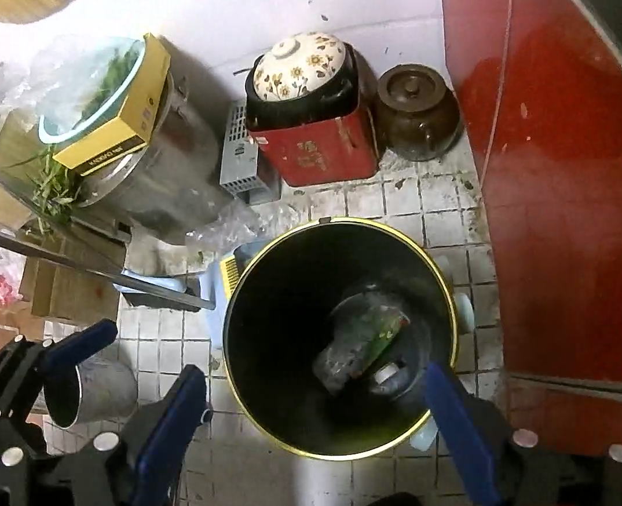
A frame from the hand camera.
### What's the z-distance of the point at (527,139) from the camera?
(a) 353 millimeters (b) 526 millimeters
(a) 353 millimeters

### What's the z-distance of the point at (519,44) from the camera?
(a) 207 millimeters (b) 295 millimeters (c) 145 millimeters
(b) 295 millimeters

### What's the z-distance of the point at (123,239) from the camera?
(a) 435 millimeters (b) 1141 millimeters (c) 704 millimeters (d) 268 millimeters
(b) 1141 millimeters

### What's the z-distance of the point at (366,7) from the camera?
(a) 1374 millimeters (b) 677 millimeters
(b) 677 millimeters

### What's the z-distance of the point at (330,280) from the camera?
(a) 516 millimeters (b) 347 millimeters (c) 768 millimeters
(a) 516 millimeters

